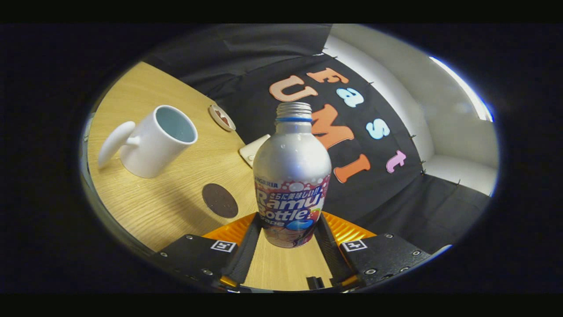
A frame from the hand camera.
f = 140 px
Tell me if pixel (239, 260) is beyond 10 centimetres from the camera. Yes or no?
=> no
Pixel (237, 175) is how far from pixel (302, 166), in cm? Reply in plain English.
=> From pixel (302, 166) to pixel (237, 175) it is 37.4 centimetres.
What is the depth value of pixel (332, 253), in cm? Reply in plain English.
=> Along the camera's viewing axis, pixel (332, 253) is 7.8 centimetres out.
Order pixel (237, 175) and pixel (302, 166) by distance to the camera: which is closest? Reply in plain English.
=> Between pixel (237, 175) and pixel (302, 166), the one more in the foreground is pixel (302, 166).
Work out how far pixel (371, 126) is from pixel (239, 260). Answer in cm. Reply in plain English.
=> In the real scene, pixel (371, 126) and pixel (239, 260) are separated by 98.2 centimetres, point to point.
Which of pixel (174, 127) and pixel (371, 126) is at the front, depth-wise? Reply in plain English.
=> Comparing pixel (174, 127) and pixel (371, 126), the smaller distance from the camera belongs to pixel (174, 127).
